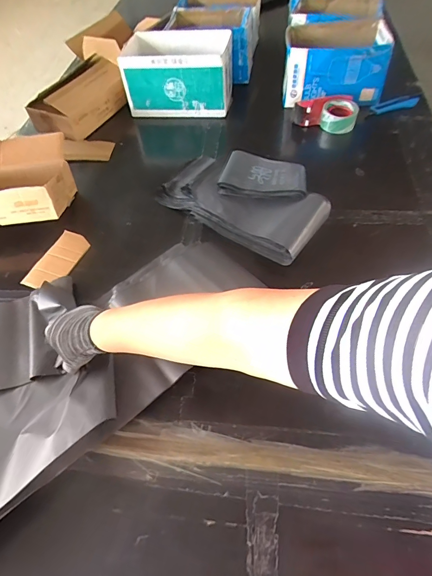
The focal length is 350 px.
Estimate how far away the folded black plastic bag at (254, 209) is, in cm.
79.6
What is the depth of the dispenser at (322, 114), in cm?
95.8
